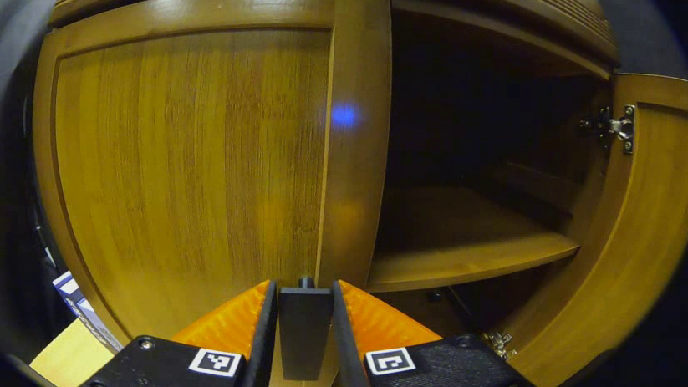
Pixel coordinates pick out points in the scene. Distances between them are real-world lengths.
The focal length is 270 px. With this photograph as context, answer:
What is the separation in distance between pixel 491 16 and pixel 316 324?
24.6cm

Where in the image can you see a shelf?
[456, 250]

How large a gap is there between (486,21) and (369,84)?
0.342 feet

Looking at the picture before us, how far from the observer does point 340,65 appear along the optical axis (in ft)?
0.394

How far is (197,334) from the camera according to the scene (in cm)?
8.1

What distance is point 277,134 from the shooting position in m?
0.134

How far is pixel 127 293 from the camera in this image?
0.552 ft

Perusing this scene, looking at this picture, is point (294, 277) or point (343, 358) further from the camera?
point (294, 277)

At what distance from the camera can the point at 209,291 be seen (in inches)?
6.72

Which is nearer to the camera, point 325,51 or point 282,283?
point 325,51

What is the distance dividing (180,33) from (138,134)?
0.075m

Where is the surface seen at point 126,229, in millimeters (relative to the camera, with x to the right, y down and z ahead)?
(-153, 36, 145)

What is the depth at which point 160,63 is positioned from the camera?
0.355ft

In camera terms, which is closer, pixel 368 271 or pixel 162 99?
pixel 162 99

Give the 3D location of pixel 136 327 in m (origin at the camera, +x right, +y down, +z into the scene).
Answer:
(-0.209, 0.177, 0.189)

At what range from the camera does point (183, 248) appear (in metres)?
0.155

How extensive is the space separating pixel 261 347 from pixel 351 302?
5.2 centimetres

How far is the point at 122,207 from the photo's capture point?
139mm
